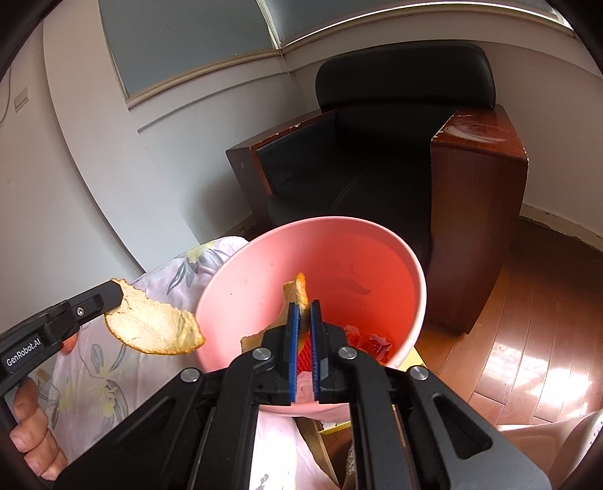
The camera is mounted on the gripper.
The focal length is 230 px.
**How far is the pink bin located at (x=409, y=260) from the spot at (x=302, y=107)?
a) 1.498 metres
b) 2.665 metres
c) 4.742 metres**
a)

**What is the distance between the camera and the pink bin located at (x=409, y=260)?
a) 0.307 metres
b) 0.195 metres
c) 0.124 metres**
b)

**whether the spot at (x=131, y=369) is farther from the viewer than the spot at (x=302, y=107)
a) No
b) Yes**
a)

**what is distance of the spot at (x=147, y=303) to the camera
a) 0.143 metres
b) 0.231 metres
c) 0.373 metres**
a)

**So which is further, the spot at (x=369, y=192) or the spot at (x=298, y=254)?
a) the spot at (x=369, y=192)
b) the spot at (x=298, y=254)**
a)

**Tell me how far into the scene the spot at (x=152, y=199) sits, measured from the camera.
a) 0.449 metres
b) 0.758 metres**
b)

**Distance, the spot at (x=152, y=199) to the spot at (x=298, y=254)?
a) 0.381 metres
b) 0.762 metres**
b)

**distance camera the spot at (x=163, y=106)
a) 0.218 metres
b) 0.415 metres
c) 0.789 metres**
c)

